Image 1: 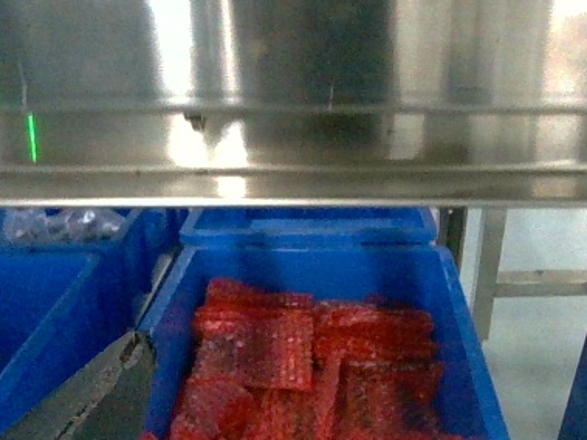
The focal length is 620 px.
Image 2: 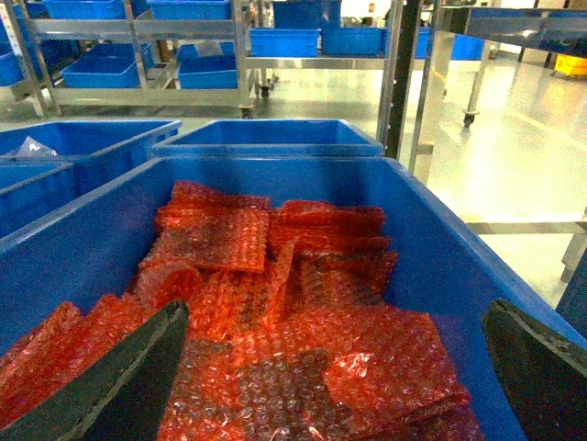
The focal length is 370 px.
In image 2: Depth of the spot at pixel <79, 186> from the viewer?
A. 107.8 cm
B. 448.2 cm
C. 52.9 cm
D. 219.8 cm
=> C
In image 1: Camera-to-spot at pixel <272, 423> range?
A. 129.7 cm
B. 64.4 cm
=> B
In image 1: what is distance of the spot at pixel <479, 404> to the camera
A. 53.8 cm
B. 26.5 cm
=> A
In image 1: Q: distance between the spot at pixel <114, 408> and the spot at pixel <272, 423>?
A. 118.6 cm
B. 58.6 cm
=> B
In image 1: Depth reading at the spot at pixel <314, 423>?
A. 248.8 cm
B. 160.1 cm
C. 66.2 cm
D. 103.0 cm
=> C
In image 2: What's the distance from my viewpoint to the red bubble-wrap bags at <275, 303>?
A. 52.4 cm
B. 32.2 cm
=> B
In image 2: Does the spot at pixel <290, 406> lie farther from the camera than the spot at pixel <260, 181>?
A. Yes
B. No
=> B
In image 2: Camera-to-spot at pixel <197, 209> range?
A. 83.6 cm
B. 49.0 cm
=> B
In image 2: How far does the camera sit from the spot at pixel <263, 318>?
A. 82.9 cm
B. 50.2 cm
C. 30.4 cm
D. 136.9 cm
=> C
